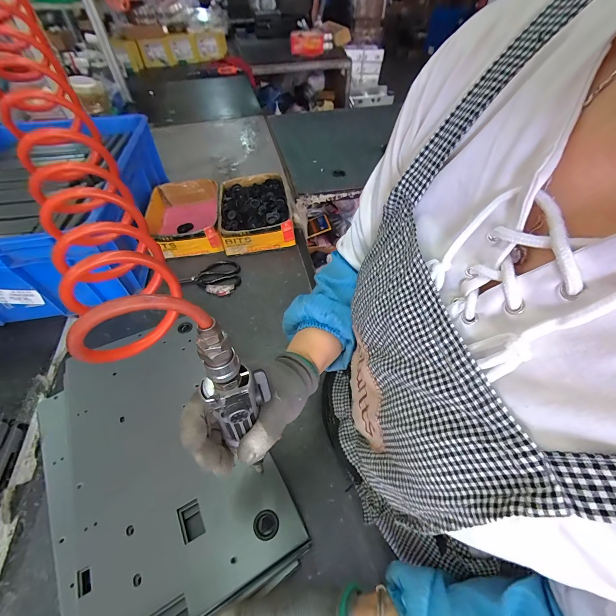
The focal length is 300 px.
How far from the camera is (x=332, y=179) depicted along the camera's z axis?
41.66 inches

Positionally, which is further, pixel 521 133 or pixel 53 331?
pixel 53 331

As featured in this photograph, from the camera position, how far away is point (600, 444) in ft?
0.41

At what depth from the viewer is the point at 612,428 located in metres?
0.12

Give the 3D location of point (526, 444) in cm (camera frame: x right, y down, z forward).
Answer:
(10.3, 6.5, 14.2)

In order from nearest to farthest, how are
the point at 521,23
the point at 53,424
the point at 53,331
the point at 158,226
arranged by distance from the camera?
the point at 521,23 → the point at 53,424 → the point at 53,331 → the point at 158,226

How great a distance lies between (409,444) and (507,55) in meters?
0.25

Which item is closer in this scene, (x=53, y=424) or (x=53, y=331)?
(x=53, y=424)

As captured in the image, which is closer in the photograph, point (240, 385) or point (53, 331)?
point (240, 385)

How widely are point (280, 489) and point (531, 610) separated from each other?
28.2 cm

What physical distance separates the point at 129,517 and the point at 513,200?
50.3cm

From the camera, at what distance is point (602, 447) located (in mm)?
123

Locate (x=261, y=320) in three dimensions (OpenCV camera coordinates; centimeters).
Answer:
(-9.6, 2.7, 62.5)

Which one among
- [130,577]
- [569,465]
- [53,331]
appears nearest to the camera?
[569,465]

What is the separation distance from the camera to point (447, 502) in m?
0.18

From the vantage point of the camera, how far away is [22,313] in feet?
2.12

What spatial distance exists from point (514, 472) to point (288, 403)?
0.594 feet

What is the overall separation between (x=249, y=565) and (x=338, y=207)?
1.37 metres

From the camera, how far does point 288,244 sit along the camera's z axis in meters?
0.77

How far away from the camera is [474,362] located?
16.3 cm

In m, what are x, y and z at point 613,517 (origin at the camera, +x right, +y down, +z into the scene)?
(0.119, 0.082, 0.117)

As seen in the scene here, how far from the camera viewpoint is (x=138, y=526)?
0.36 meters

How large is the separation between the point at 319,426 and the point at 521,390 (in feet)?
1.16
